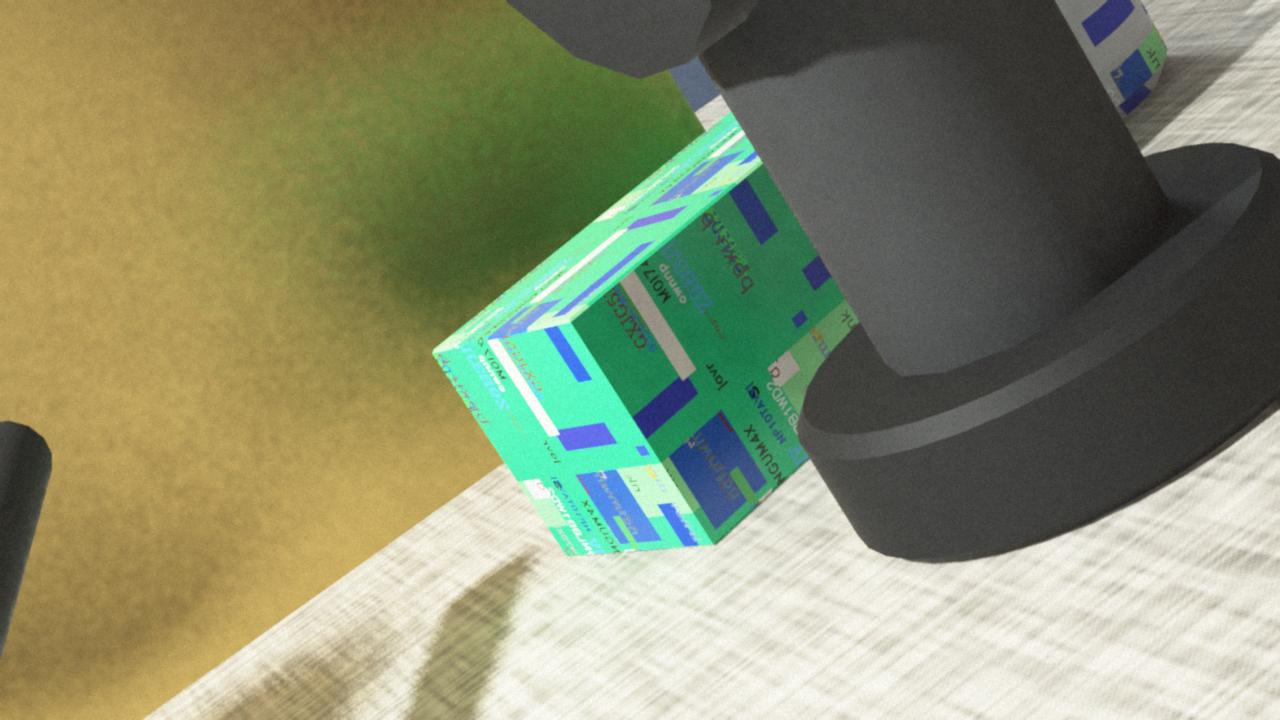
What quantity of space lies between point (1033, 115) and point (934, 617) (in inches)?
4.25

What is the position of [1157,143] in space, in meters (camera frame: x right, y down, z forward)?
(0.152, -0.063, 0.749)

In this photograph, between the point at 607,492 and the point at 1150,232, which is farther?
the point at 607,492

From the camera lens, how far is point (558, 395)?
0.665 metres

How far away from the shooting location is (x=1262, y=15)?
0.808 meters

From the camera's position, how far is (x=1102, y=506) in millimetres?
532

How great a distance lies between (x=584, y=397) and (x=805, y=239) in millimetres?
76

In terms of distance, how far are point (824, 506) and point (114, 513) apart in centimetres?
27.5

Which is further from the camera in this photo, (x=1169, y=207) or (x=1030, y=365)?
(x=1169, y=207)

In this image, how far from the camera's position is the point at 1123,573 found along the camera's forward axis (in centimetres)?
50.6

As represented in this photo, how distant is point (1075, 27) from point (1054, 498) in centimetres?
28.3

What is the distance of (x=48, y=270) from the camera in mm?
798

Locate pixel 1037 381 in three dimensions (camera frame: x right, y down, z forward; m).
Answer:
(0.082, 0.004, 0.526)

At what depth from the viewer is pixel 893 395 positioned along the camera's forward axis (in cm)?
56.5

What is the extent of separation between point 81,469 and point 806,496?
26.8 centimetres

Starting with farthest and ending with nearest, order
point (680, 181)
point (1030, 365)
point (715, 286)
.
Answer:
1. point (680, 181)
2. point (715, 286)
3. point (1030, 365)

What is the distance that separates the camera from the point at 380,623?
0.763 metres

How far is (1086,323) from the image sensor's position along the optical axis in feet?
1.756

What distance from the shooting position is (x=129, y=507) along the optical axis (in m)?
0.811

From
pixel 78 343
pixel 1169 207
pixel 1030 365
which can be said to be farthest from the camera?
pixel 78 343

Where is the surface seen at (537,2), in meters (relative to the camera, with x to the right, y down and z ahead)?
(-0.022, -0.078, 0.561)

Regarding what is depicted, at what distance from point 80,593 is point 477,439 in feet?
0.449
